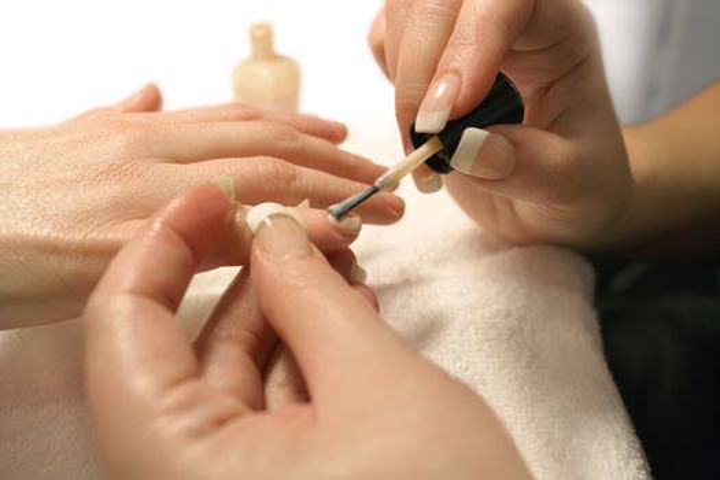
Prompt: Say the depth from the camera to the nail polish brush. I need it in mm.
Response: 335 mm

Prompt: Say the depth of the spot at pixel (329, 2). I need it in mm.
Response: 609 mm

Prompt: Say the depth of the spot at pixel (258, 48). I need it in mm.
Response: 506 mm

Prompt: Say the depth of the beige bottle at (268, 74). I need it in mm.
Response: 501 mm

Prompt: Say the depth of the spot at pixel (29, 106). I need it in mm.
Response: 539 mm

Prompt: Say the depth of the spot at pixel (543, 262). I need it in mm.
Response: 410 mm

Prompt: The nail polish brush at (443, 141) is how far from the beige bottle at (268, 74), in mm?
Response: 186 mm

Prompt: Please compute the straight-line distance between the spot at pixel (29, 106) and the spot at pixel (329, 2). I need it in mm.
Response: 179 mm

